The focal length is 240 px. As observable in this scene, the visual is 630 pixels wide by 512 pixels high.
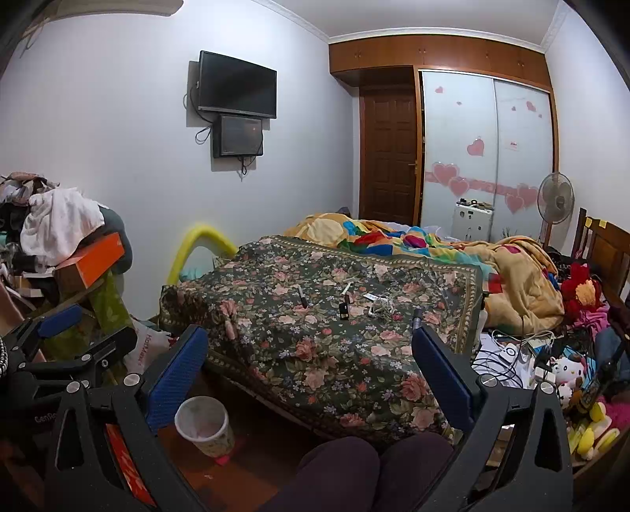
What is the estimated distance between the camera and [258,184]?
1767 millimetres

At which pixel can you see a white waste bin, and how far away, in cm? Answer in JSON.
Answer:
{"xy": [202, 419], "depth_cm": 68.1}

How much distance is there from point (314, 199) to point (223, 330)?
200.9 cm

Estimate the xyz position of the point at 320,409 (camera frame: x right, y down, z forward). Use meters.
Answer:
(0.030, 0.338, 0.480)

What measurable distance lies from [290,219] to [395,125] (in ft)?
6.126

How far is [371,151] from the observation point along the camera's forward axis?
2.883 meters

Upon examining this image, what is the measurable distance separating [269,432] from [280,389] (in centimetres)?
37.8

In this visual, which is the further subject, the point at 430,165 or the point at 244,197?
the point at 430,165

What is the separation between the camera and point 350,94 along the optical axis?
2627mm

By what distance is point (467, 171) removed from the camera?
5.987 feet

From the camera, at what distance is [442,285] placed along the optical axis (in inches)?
28.33

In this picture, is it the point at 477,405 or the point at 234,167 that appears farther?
the point at 234,167

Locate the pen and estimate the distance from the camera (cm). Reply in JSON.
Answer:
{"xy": [302, 296], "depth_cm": 75.9}

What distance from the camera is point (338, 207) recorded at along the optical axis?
2934mm

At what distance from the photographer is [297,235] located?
1.157 metres

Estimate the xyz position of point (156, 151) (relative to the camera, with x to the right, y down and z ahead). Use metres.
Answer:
(-0.825, -0.600, 1.048)

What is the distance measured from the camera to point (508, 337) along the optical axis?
58.8 centimetres

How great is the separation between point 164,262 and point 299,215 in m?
1.368

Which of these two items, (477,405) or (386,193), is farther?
(386,193)
